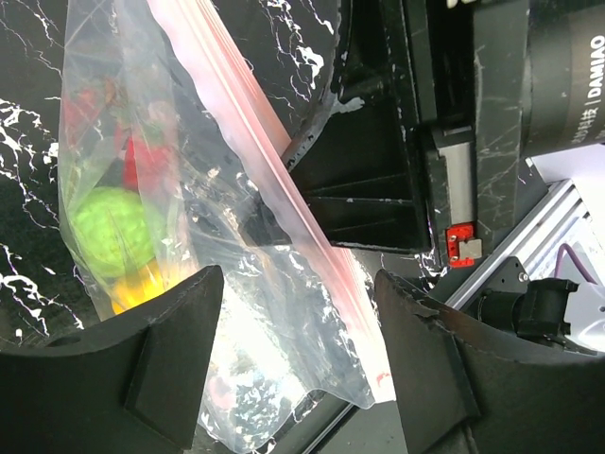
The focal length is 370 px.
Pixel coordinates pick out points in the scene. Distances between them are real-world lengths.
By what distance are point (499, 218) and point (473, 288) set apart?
477 millimetres

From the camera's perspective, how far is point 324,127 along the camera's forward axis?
0.12 meters

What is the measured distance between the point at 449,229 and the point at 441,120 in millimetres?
34

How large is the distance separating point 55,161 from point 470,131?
1.277 feet

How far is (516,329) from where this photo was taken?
46.3 cm

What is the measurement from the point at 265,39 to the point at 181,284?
16.66 inches

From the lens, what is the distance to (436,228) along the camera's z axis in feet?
0.38

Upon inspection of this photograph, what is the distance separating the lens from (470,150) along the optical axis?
9.7cm

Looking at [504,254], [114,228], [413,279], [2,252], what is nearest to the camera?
[114,228]

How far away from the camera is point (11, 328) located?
33.0 centimetres

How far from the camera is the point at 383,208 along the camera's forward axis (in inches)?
5.35

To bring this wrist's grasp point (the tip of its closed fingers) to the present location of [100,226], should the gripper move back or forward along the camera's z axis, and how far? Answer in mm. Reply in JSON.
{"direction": "forward", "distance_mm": 143}

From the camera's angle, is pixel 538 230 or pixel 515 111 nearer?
pixel 515 111

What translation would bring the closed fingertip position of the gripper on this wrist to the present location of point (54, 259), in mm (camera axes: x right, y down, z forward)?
(-236, 9, 199)

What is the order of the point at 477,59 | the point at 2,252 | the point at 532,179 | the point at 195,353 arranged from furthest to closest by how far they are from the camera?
the point at 532,179
the point at 2,252
the point at 195,353
the point at 477,59

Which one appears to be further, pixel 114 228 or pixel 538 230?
pixel 538 230

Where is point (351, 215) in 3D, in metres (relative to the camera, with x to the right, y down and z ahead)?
(0.018, -0.006, 0.144)

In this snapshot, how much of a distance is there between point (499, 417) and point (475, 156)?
0.208 ft

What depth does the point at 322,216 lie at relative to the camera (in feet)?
0.49

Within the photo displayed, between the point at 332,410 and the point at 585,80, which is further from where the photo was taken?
the point at 332,410

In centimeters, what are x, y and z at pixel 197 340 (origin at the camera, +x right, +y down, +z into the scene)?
(-3.3, 3.4, 11.4)

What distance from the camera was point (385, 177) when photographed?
0.13 metres

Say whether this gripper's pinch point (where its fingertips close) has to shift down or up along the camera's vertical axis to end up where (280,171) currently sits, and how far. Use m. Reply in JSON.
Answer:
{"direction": "up", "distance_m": 0.041}

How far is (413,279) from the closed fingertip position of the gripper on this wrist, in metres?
0.39

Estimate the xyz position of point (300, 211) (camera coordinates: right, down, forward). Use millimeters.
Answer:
(-1, -8, 146)

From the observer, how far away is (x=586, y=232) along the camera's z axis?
2.161 ft

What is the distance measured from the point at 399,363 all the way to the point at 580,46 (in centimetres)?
9.9
